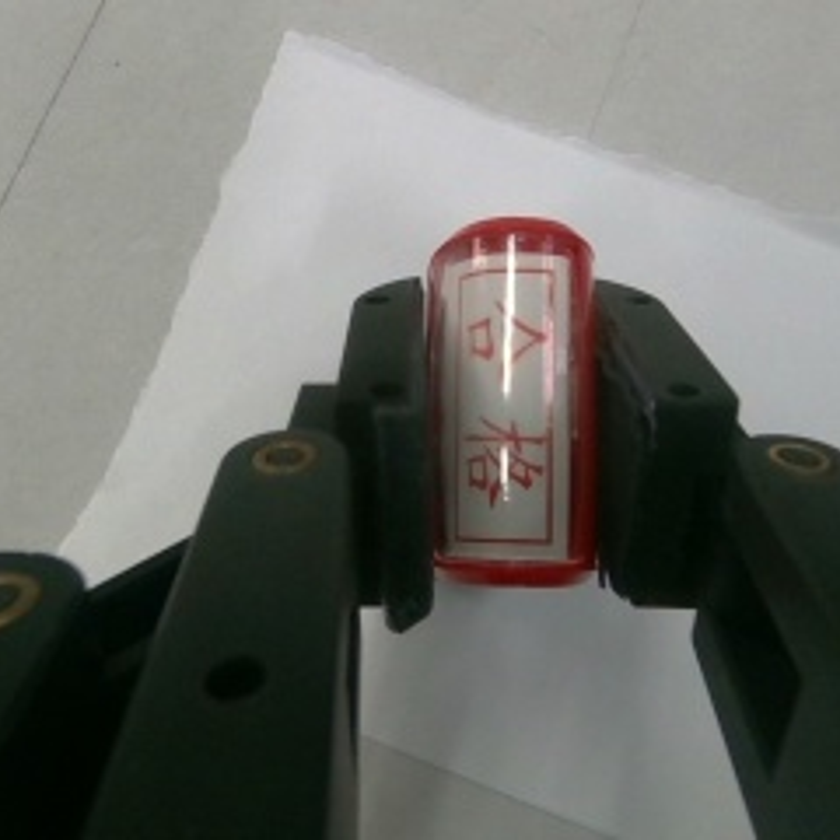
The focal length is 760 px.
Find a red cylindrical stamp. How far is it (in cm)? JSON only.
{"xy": [512, 341], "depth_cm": 10.0}
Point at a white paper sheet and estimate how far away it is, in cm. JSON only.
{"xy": [537, 691], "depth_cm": 12.4}
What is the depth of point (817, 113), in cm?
14.0
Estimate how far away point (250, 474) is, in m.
0.077
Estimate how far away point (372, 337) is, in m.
0.098
